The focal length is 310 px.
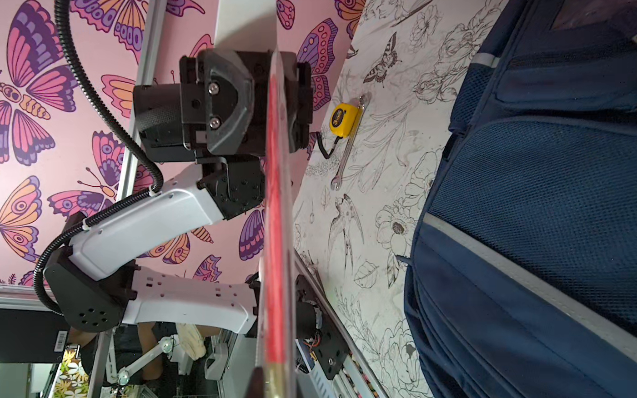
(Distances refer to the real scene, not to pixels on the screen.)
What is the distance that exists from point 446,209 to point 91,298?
0.41 m

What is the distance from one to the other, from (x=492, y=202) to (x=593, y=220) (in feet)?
0.20

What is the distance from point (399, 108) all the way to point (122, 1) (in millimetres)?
531

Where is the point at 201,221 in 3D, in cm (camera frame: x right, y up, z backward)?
(-14.3, -2.5, -35.4)

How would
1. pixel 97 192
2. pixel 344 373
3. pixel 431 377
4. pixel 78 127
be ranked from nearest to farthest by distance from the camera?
pixel 431 377
pixel 344 373
pixel 78 127
pixel 97 192

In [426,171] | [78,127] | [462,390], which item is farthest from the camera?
[78,127]

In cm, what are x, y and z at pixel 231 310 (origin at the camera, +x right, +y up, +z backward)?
(-13.7, -16.1, -45.3)

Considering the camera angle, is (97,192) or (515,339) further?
(97,192)

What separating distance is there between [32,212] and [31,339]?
0.36 meters

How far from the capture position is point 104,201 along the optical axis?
2.081 feet

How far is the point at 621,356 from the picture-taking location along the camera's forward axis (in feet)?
0.63

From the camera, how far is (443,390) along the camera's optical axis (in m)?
0.28

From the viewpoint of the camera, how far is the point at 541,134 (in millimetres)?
255

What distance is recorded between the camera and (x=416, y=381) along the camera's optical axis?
40.0 cm

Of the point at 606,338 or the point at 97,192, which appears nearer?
the point at 606,338

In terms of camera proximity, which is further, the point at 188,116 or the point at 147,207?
the point at 147,207

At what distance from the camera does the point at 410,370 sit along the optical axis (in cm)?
41.1

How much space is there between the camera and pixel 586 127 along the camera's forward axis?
235 mm

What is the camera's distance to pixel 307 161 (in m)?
0.80

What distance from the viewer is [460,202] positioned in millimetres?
293

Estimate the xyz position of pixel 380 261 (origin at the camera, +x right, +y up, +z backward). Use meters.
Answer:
(0.089, -0.090, -0.490)

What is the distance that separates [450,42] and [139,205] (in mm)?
458

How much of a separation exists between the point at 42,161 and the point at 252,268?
553 mm
